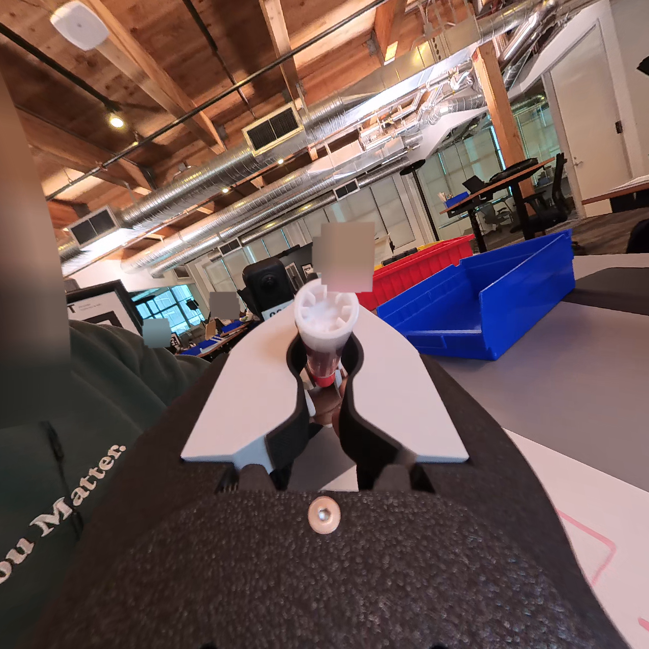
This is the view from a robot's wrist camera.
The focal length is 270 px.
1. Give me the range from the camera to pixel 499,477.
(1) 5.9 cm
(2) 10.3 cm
1
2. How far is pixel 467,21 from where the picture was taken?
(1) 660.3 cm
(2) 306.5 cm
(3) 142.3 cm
2
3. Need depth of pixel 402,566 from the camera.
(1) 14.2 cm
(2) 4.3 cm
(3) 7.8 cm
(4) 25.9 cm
2
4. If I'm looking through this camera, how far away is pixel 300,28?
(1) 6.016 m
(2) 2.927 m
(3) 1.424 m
2
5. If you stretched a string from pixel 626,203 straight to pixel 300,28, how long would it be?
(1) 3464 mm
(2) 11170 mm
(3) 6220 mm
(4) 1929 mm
1
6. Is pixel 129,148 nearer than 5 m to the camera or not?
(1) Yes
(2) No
1
